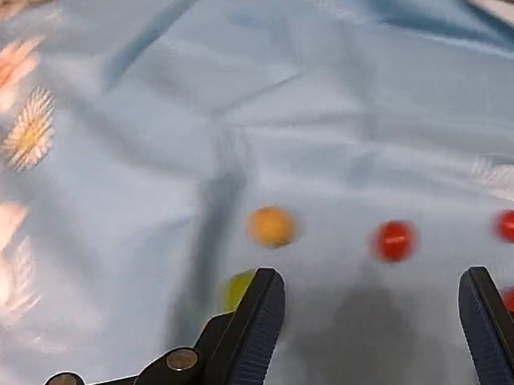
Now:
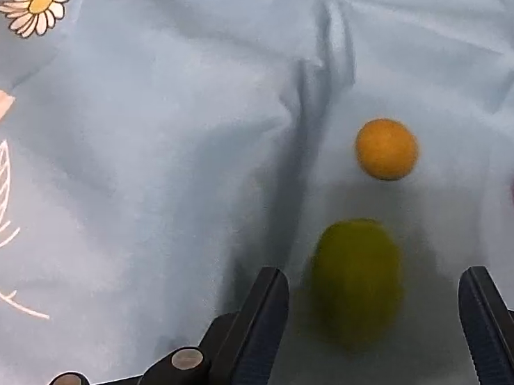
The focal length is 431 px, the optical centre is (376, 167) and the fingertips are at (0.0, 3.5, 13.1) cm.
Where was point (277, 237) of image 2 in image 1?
[200, 293]
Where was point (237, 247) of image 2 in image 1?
[176, 302]
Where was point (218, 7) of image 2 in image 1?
[155, 138]
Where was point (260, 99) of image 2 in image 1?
[183, 202]
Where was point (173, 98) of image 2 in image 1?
[130, 206]
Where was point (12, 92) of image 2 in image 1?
[26, 204]
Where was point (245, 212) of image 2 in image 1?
[179, 278]
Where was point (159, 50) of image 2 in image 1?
[119, 173]
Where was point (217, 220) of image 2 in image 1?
[164, 284]
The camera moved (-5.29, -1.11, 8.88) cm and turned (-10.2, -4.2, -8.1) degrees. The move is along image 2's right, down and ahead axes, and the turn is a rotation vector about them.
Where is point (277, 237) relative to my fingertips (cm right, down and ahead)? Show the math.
Same point in image 1: (200, 293)
Lens distortion: too large to triangulate
Estimated depth: about 14.6 cm
Right of the camera = (x - centre x) * depth / focal length = (277 - 376) * 14.6 / 431 = -3.4 cm
Down from the camera = (y - centre y) * depth / focal length = (237 - 167) * 14.6 / 431 = 2.4 cm
Offset = (right, down, depth) - fingertips = (-3.4, 2.4, 14.6) - (0.0, 3.5, 13.1) = (-3.4, -1.1, 1.5) cm
Is that point where the fingertips would close? no
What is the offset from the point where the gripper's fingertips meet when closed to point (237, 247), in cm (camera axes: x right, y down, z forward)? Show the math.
Same point in image 1: (176, 302)
Lens distortion: too large to triangulate
Estimated depth: about 12.5 cm
Right of the camera: about -4.2 cm
Down from the camera: about 2.5 cm
Offset = (right, down, depth) - fingertips = (-4.2, 2.5, 12.5) - (0.0, 3.5, 13.1) = (-4.2, -1.0, -0.6) cm
Is that point where the fingertips would close? maybe
